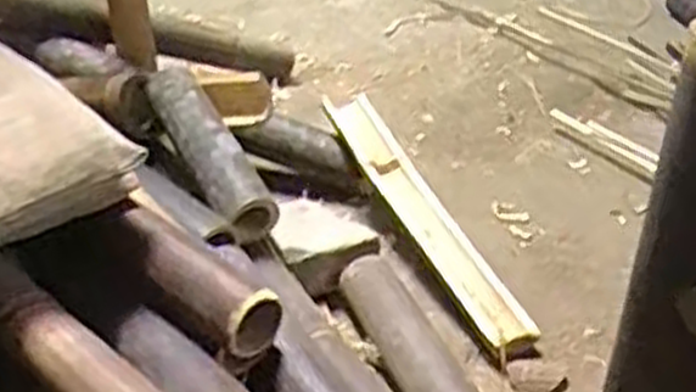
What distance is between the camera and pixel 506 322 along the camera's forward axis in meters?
1.05

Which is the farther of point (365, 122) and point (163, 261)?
point (365, 122)

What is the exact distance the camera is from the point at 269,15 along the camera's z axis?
1.76m

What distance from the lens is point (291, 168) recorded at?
126.9 centimetres

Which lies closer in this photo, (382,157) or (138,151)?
(138,151)

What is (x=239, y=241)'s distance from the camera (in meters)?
1.06

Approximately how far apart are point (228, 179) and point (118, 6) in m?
0.39

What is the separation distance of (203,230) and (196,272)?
204 millimetres

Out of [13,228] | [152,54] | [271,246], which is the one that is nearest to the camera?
[13,228]

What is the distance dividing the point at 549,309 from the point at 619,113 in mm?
537

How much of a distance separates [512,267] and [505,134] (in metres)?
0.32

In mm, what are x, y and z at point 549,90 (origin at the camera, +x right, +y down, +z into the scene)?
(331, -173, 1582)

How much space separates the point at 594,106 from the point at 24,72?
3.083 feet

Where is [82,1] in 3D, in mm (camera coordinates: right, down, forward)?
(-356, -262, 1363)

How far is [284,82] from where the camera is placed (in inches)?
60.90

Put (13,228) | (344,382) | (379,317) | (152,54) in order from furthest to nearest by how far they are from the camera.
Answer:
(152,54)
(379,317)
(344,382)
(13,228)

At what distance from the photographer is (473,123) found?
150.5 cm

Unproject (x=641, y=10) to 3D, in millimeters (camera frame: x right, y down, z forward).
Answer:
(546, -346, 1775)

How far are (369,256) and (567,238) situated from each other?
295 mm

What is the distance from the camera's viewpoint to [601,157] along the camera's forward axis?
1389 millimetres

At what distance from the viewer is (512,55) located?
5.512 feet

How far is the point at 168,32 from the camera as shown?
1382mm

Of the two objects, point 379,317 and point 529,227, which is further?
point 529,227
